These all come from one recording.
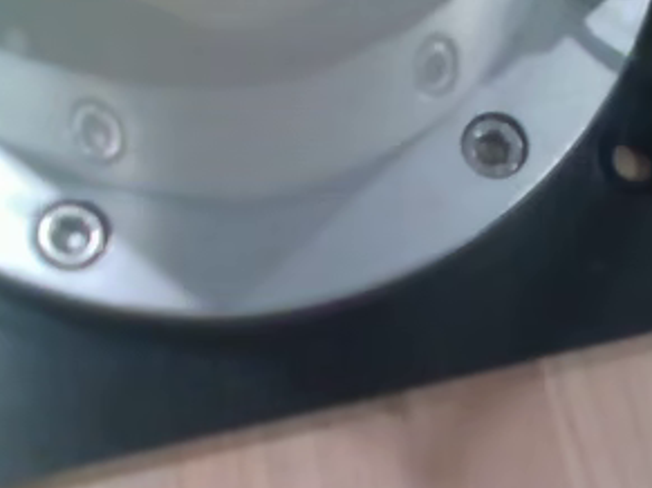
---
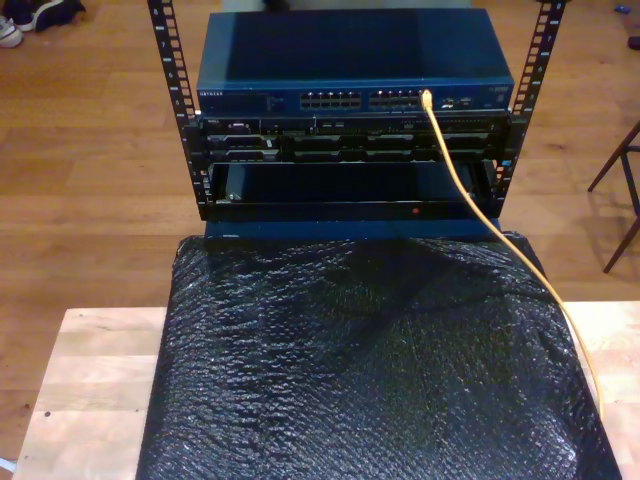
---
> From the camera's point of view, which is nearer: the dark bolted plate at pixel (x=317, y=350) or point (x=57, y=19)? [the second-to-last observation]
Point (x=57, y=19) is closest.
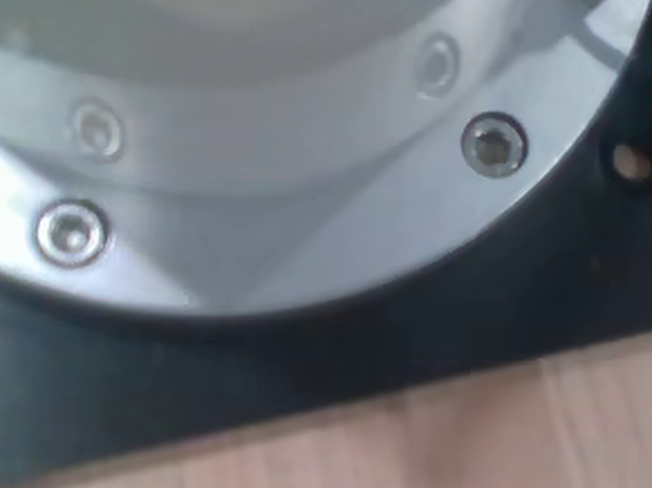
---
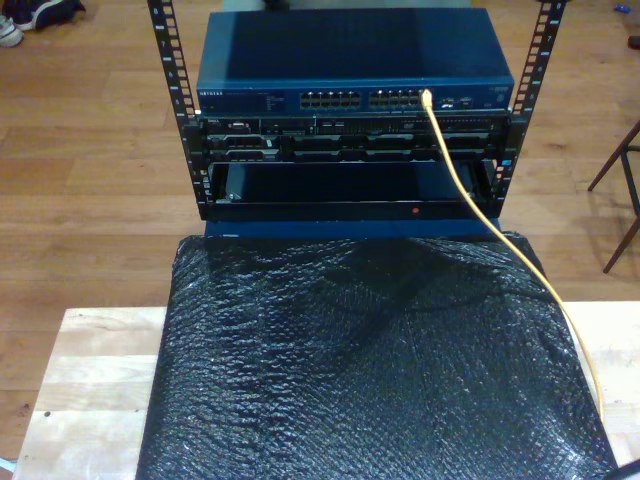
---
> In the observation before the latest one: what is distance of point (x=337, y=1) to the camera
Roughly 0.126 m from the viewpoint.
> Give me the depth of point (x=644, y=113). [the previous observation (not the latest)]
Looks like 0.190 m.
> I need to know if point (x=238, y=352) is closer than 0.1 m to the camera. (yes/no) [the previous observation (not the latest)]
No.
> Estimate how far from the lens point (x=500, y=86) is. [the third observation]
I'd say 0.178 m.
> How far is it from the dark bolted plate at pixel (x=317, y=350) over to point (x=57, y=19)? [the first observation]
The distance is about 0.071 m.
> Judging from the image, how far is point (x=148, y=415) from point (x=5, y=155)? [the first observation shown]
About 0.037 m apart.
